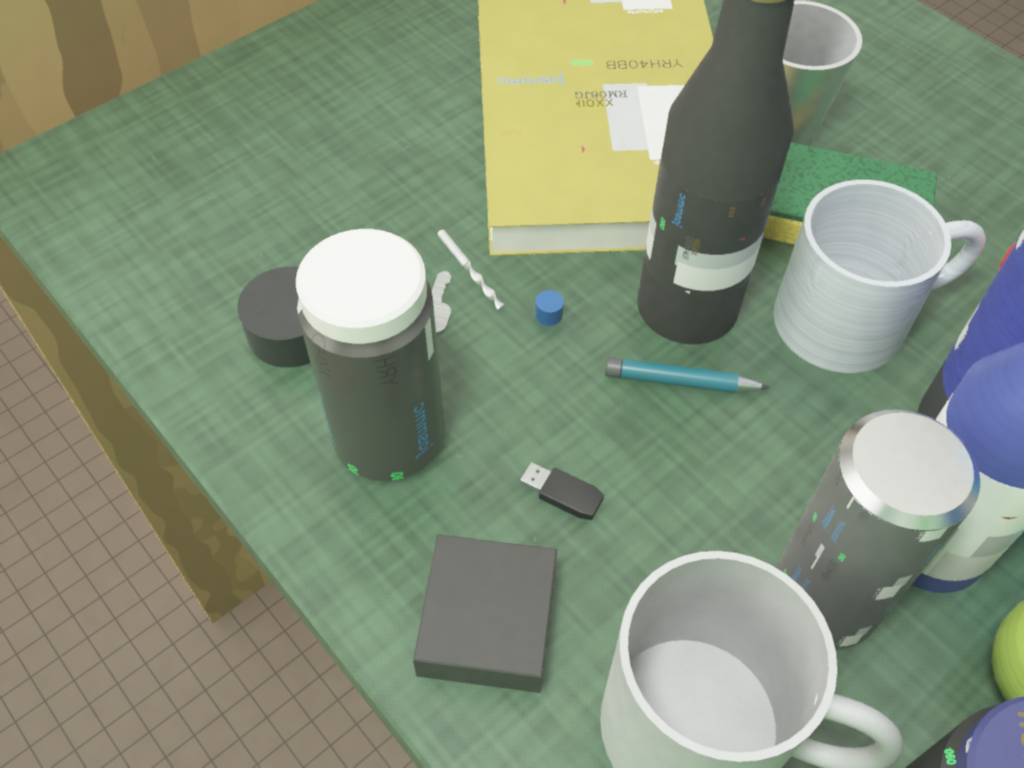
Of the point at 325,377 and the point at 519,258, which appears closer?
the point at 325,377

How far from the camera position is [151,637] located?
1.403 meters

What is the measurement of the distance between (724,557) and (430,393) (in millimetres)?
162

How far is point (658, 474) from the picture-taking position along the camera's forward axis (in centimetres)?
54.0

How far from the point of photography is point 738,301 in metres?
0.571

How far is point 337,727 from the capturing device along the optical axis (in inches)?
52.59

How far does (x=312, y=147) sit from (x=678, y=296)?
0.903 ft

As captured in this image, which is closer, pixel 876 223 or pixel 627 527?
pixel 627 527

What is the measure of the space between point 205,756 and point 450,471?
3.137ft

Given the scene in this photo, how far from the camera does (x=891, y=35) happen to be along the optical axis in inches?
29.45

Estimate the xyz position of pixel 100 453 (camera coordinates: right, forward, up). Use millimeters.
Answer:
(-628, 1567, -106)

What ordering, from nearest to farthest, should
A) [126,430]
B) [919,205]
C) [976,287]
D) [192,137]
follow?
[919,205], [976,287], [192,137], [126,430]

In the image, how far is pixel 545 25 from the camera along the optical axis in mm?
711

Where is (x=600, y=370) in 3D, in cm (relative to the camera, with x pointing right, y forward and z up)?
(5.0, 57.8, 0.8)

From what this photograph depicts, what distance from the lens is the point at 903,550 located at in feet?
1.290

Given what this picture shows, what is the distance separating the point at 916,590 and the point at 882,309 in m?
0.143

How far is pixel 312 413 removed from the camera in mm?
560
